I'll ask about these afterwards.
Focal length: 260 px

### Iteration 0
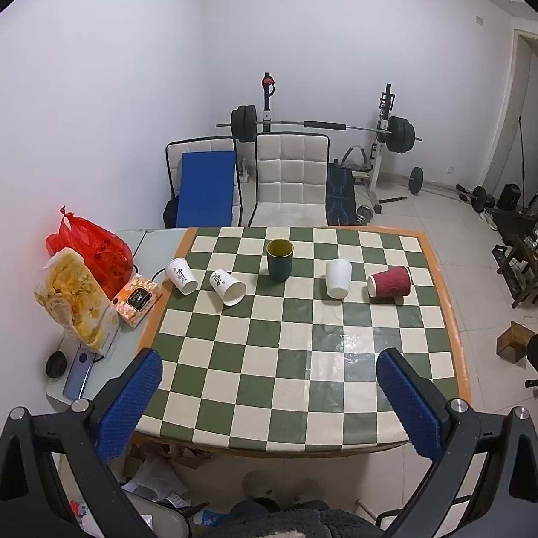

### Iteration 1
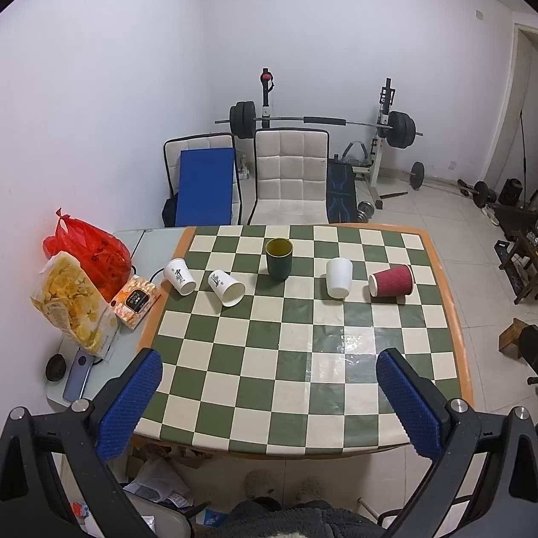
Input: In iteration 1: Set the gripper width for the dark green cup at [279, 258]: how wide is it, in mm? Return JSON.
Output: {"estimate_mm": 68}

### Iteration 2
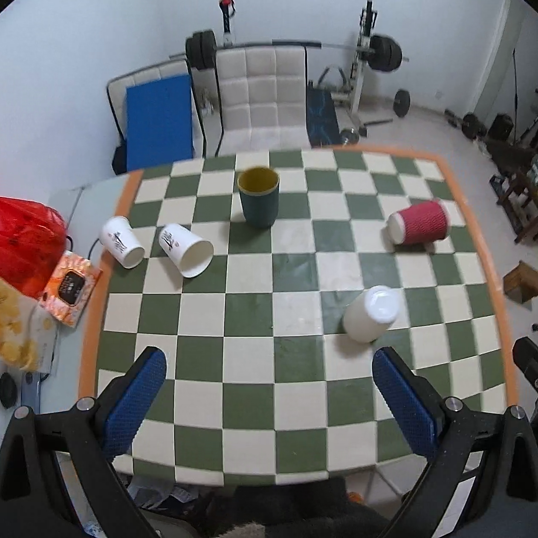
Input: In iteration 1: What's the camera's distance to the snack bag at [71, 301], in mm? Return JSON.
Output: {"estimate_mm": 469}
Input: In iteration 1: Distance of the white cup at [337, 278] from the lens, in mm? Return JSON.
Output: {"estimate_mm": 659}
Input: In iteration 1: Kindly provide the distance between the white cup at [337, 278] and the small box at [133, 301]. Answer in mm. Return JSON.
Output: {"estimate_mm": 554}
